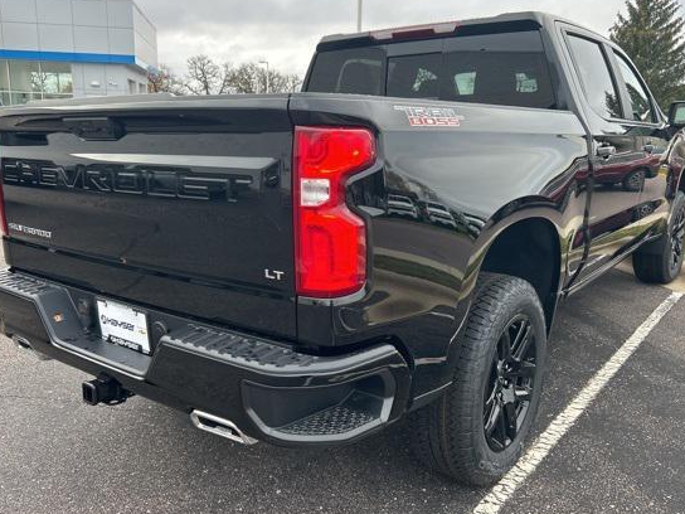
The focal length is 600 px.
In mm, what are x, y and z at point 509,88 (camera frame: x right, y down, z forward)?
(901, -908, 3216)

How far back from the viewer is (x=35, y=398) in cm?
320

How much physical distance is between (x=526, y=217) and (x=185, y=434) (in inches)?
73.3

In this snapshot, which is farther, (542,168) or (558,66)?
(558,66)

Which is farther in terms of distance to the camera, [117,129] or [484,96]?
[484,96]

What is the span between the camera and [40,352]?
2.49m

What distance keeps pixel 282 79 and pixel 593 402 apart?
48.6m

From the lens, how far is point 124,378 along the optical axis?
2.13 m

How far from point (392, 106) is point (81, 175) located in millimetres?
1213

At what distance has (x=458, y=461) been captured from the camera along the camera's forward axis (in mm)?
2302

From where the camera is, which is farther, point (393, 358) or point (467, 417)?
point (467, 417)

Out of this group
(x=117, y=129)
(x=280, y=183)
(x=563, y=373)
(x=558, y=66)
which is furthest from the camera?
(x=563, y=373)

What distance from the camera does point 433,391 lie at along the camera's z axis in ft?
6.73

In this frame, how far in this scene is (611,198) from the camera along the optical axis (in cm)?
340

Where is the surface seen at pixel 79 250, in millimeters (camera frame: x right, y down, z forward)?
(-1037, -28, 2384)

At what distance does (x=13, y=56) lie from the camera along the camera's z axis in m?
37.0

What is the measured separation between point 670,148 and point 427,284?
359cm

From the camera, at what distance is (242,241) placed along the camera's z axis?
184 centimetres

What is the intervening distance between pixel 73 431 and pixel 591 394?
2.69 m

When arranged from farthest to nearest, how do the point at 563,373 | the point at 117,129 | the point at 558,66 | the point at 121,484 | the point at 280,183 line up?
the point at 563,373, the point at 558,66, the point at 121,484, the point at 117,129, the point at 280,183

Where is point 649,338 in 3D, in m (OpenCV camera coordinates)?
(2.14, 0.57, 4.18)

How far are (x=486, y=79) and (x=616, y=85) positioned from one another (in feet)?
3.58

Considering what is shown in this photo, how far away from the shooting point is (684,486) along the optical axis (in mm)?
2500
